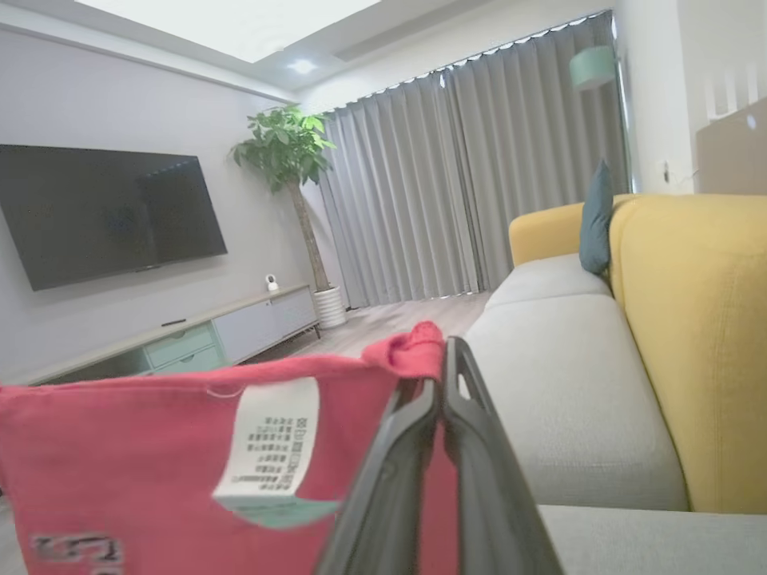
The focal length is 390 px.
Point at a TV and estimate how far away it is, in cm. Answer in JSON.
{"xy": [101, 212], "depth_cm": 223.5}
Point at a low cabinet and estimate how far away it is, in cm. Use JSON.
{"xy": [190, 344], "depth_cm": 236.4}
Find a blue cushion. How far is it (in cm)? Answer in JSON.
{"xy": [597, 216], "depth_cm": 175.3}
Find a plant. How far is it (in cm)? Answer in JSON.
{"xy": [285, 152], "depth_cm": 333.1}
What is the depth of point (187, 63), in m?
2.914
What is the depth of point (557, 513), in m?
0.524
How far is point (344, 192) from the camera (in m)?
4.236
